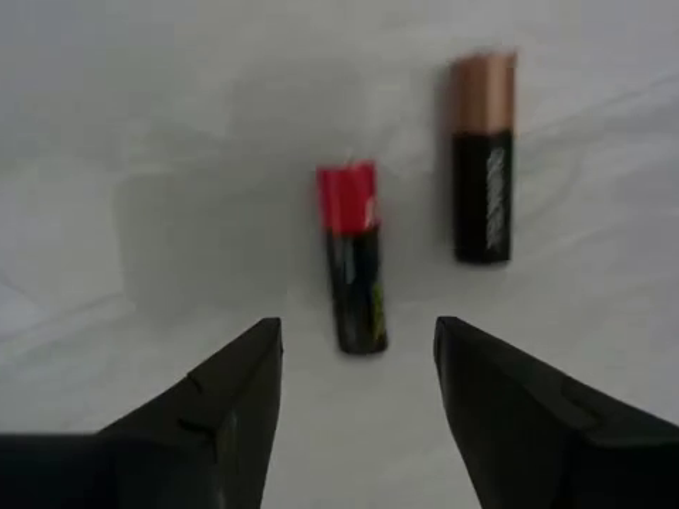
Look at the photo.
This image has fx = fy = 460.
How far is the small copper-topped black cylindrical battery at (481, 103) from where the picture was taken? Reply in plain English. In this image, the depth of the small copper-topped black cylindrical battery at (481, 103) is roughly 4.4 in.
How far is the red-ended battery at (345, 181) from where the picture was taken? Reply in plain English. In this image, the depth of the red-ended battery at (345, 181) is roughly 4.5 in.
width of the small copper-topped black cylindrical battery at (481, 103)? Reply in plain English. The estimated width of the small copper-topped black cylindrical battery at (481, 103) is 0.6 in.
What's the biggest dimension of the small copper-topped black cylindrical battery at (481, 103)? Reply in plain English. Measured end to end, the small copper-topped black cylindrical battery at (481, 103) is approximately 2.1 in.
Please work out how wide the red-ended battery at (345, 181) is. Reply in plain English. The estimated width of the red-ended battery at (345, 181) is 0.5 in.
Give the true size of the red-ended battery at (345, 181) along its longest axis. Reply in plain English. Measured end to end, the red-ended battery at (345, 181) is approximately 2.0 in.
